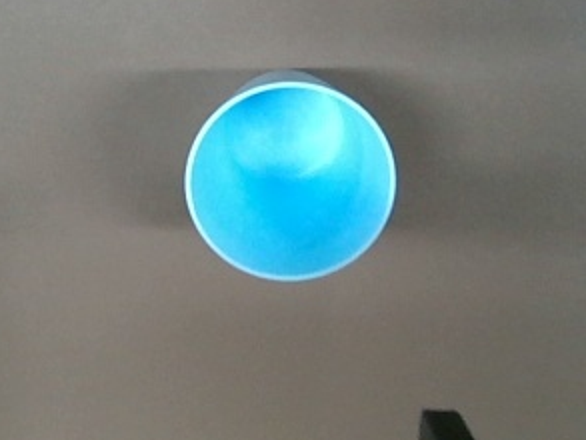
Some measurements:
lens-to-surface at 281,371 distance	0.409 m
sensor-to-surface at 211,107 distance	0.357 m
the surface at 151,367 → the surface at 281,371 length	0.067 m
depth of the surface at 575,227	0.385 m
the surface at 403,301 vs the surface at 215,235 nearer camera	the surface at 215,235
